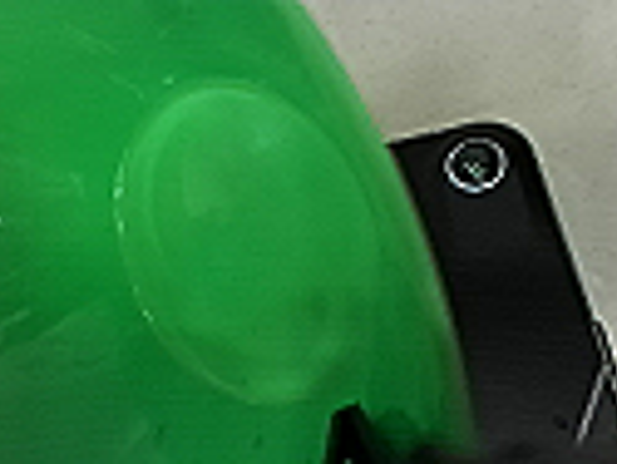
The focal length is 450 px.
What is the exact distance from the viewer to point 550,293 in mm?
391

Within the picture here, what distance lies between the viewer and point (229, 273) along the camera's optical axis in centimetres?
17.5

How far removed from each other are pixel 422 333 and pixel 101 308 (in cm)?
13.8

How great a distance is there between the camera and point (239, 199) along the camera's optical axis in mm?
172

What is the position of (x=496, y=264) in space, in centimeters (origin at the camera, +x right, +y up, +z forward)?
(17.2, -3.0, 41.4)

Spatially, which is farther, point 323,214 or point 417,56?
point 417,56

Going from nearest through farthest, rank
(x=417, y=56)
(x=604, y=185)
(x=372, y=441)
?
(x=372, y=441)
(x=604, y=185)
(x=417, y=56)

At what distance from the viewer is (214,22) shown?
15.2 centimetres

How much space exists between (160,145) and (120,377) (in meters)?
0.098

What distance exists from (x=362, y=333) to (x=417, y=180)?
338 mm

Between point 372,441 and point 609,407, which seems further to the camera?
point 609,407

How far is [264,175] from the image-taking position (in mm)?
169

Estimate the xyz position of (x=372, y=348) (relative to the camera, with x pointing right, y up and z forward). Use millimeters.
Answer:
(21, -38, 145)

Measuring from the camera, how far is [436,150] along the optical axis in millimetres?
459

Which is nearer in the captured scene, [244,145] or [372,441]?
[372,441]

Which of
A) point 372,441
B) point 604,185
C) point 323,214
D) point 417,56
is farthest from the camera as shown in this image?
point 417,56

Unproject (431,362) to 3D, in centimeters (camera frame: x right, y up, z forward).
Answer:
(3.0, -3.2, 10.8)

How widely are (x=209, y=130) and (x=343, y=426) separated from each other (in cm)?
12.0

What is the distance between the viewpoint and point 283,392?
0.563ft

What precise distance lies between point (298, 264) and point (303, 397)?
0.050m

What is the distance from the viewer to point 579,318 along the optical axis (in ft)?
1.241

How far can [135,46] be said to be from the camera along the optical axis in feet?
0.557

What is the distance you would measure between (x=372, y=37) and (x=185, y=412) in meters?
0.819
